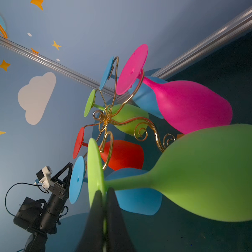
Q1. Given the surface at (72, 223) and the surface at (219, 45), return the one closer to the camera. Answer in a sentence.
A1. Of the surface at (72, 223) and the surface at (219, 45), the one in front from the camera's view is the surface at (219, 45).

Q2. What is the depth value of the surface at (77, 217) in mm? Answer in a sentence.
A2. From the viewpoint of this photo, the surface at (77, 217) is 788 mm away.

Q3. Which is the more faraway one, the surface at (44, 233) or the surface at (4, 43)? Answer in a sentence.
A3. Between the surface at (44, 233) and the surface at (4, 43), the greater distance from the camera belongs to the surface at (4, 43).

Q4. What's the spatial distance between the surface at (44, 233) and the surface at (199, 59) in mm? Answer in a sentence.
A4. The actual distance between the surface at (44, 233) and the surface at (199, 59) is close to 773 mm.

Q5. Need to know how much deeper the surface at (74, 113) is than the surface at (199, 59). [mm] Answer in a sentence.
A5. The additional distance from the camera to the surface at (74, 113), beyond the surface at (199, 59), is 263 mm.

